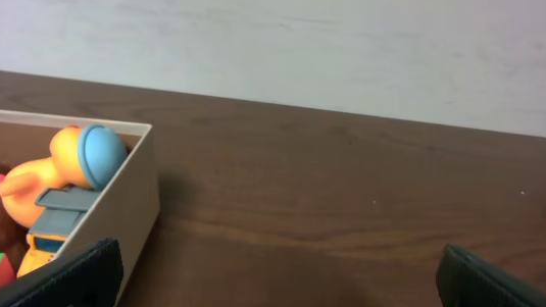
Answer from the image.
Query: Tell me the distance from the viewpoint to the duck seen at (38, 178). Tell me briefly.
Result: Estimated at 24.5 centimeters.
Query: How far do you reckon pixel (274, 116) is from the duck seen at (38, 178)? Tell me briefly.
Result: 37.5 centimeters or so.
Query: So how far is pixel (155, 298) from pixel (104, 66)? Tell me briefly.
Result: About 48.0 centimeters apart.
